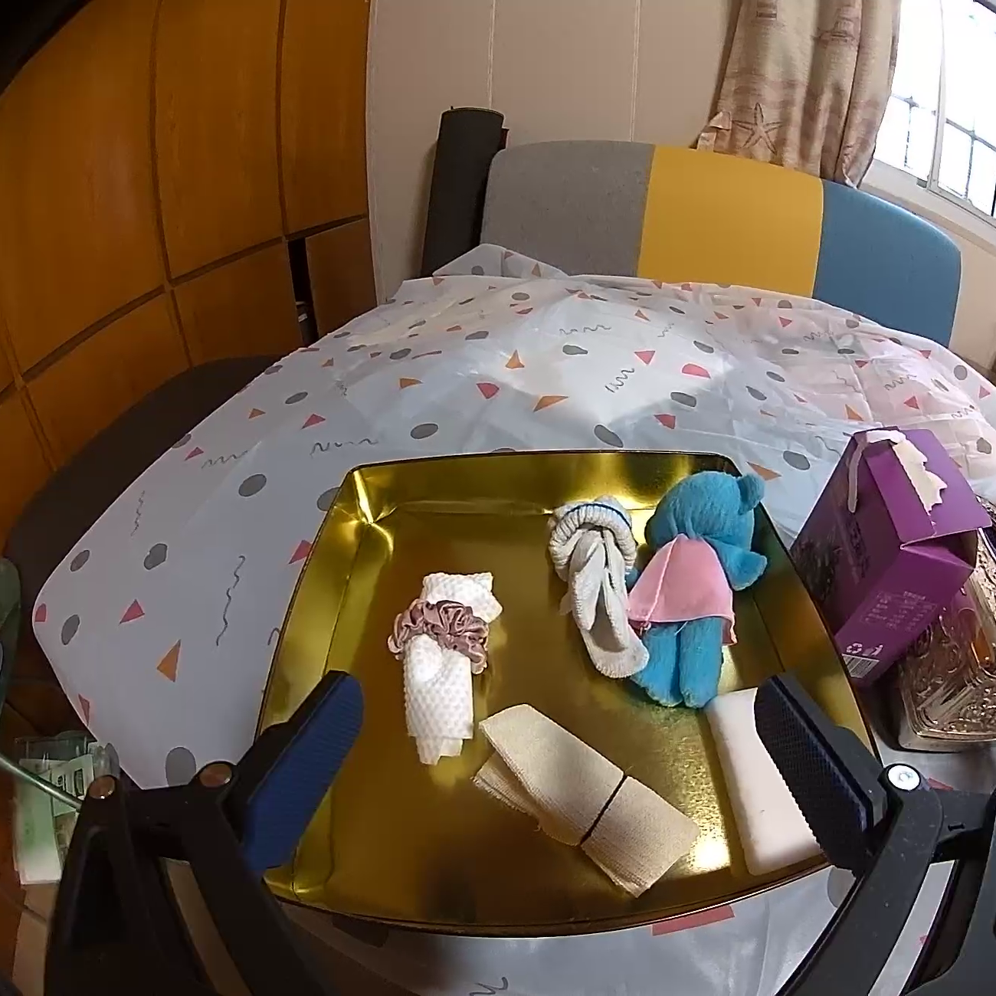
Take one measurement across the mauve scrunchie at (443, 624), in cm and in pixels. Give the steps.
Actual size ~ 4.9 cm
Edges: (394, 623), (486, 639)
Apparent size = sqrt((486 - 394)**2 + (639 - 623)**2) = 93 px
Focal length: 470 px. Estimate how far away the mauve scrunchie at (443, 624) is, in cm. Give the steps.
Distance from the camera = focal length * actual size / apparent size = 470 * 4.9 / 93 = 24.8 cm
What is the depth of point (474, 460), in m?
0.32
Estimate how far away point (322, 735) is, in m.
0.08
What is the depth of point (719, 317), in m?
0.79
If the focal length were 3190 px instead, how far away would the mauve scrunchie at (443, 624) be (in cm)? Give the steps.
Distance from the camera = focal length * actual size / apparent size = 3190 * 4.9 / 93 = 168.1 cm
